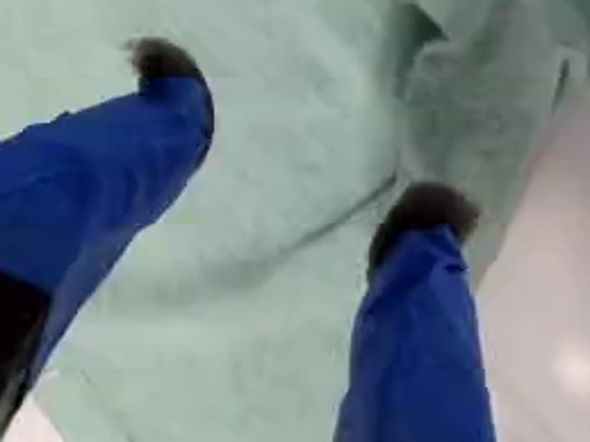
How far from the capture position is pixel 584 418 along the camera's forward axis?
0.300m

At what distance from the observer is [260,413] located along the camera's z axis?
0.347 metres

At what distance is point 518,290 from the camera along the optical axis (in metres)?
0.300

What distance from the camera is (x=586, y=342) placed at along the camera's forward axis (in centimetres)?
29.3
